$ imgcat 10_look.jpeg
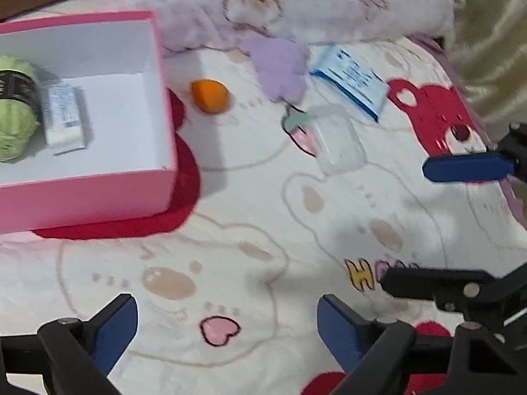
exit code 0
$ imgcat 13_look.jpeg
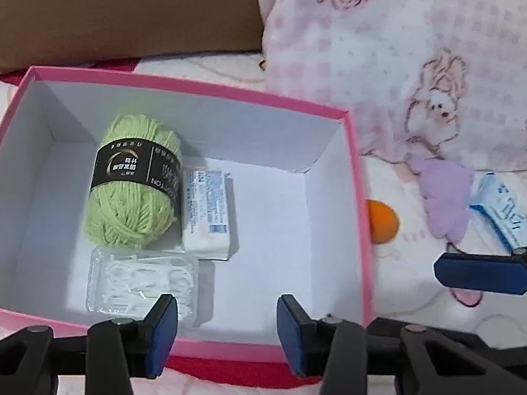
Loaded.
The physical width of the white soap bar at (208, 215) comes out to 4.2 cm.
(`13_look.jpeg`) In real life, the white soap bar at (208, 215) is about 8.6 cm long.
